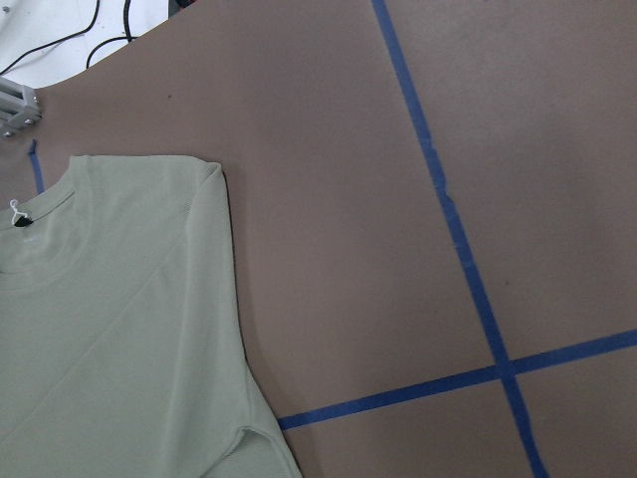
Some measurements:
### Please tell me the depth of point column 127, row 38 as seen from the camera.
Approximately 50.5cm

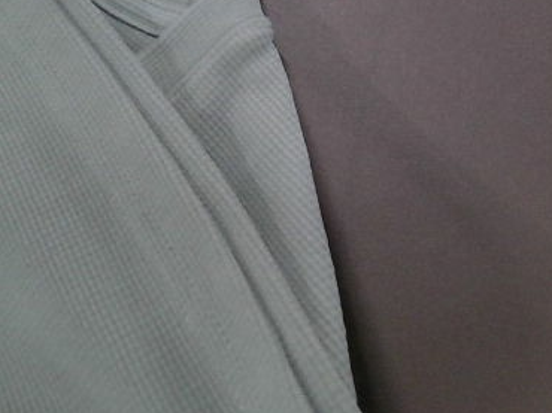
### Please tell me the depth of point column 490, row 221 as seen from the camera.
Approximately 20.8cm

